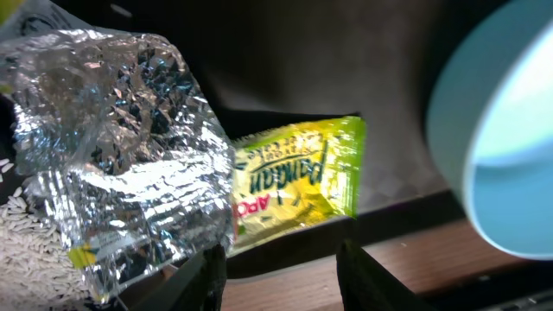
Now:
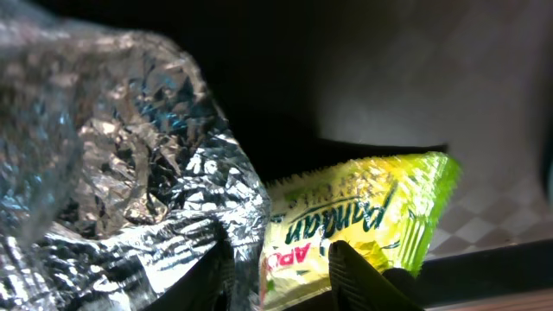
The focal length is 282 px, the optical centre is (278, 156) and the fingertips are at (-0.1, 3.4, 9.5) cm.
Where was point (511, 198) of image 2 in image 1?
[408, 156]
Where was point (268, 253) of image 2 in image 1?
[237, 199]
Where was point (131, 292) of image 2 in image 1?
[134, 231]
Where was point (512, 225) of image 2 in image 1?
[415, 179]
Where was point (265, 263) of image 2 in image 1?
[236, 209]
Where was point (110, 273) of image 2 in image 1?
[118, 212]
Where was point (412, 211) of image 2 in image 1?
[342, 165]
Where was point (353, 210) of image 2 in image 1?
[299, 166]
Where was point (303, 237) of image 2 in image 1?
[263, 187]
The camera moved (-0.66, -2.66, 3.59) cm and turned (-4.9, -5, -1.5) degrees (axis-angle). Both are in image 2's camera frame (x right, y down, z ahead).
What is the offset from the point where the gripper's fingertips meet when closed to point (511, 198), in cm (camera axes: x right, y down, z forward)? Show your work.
In image 1: (408, 156)
Lens distortion: small
Corrected for the turn = (408, 156) rotated by (4.9, 5, 1.5) degrees = (440, 135)
Disparity in x = 440 - 511 = -71 px
Pixels from centre = 440 - 278 = 162 px
Depth = (focal length * move right - pixels from centre * move ahead) / disparity = (282 * (-0.66) - 162 * 3.59) / (-71) = (-186.12 - 581.58) / (-71) = -767.7 / (-71) = 10.8 cm
Right of the camera: about 9.1 cm
Down from the camera: about 1.6 cm
Offset = (right, down, depth) - fingertips = (9.1, 1.6, 10.8) - (-0.1, 3.4, 9.5) = (9.2, -1.8, 1.3) cm
Between the fingers? no
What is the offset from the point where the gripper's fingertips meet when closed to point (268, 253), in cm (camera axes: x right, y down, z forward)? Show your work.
In image 1: (237, 199)
Lens distortion: small
Corrected for the turn = (237, 199) rotated by (4.9, 5, 1.5) degrees = (261, 174)
Disparity in y = 174 - 253 = -79 px
Pixels from centre = 174 - 156 = 18 px
Depth = (focal length * move down - pixels from centre * move ahead) / disparity = (282 * (-2.66) - 18 * 3.59) / (-79) = (-750.12 - 64.62) / (-79) = -814.74 / (-79) = 10.3 cm
Right of the camera = (x - centre x) * depth / focal length = (268 - 278) * 10.3 / 282 = -0.4 cm
Down from the camera = (y - centre y) * depth / focal length = (253 - 156) * 10.3 / 282 = 3.5 cm
Offset = (right, down, depth) - fingertips = (-0.4, 3.5, 10.3) - (-0.1, 3.4, 9.5) = (-0.3, 0.1, 0.8) cm
Between the fingers? maybe
